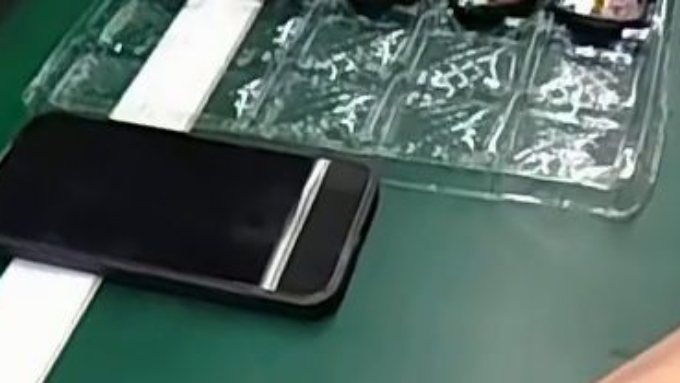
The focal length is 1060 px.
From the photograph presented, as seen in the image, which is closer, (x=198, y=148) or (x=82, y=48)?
(x=198, y=148)

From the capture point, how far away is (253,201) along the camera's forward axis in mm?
442

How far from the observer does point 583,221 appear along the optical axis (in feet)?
1.409

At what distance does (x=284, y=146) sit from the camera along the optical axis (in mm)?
462

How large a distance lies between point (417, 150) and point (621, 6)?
0.134 meters

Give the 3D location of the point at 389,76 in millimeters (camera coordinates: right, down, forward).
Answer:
(23, -54, 498)

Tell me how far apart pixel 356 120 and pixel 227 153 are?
2.38 inches

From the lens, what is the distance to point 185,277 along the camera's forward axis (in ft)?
1.340

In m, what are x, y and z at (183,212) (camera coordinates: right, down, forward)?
(-0.065, 0.009, 0.439)

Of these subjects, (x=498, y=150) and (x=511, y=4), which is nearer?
(x=498, y=150)

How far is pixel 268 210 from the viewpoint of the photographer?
17.28 inches

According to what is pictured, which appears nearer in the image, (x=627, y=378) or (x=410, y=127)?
(x=627, y=378)

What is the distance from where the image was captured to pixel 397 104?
48.2 cm

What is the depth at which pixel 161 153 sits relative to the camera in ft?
1.501

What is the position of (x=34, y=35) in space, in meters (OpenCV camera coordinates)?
(-0.313, -0.159, 1.084)

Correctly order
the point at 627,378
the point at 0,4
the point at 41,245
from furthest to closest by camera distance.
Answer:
the point at 0,4, the point at 41,245, the point at 627,378

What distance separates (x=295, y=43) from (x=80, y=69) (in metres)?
0.108

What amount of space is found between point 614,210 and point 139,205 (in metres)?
0.194

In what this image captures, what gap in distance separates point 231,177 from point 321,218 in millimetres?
49

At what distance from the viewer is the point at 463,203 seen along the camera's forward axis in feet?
1.442

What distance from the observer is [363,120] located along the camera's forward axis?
47.4 cm

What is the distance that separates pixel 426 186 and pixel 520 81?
0.251ft

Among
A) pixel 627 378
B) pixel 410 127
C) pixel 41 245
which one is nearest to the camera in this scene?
pixel 627 378
